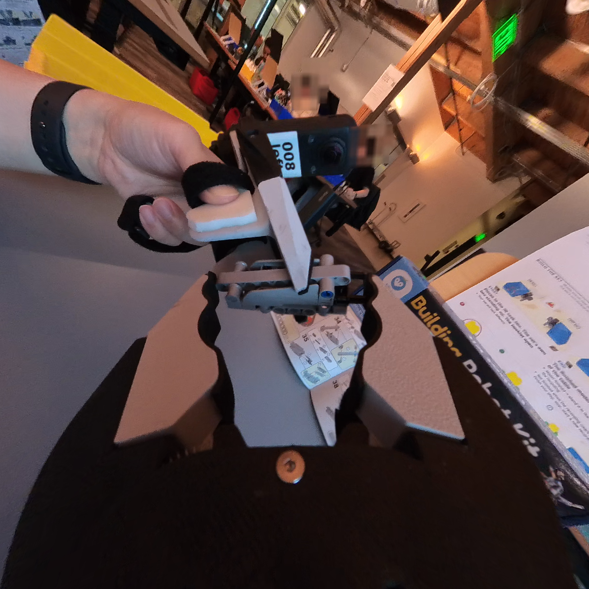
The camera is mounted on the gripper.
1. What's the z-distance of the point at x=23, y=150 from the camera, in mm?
The point at x=23, y=150 sits about 168 mm away.
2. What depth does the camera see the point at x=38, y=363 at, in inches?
Looks like 7.7 in.
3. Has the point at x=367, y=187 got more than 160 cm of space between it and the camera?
yes
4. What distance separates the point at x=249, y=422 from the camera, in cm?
Estimated at 28.8 cm.
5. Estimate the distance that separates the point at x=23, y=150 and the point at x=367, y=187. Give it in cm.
Around 331.5 cm, point to point.
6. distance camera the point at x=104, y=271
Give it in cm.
It's about 28.0 cm away.
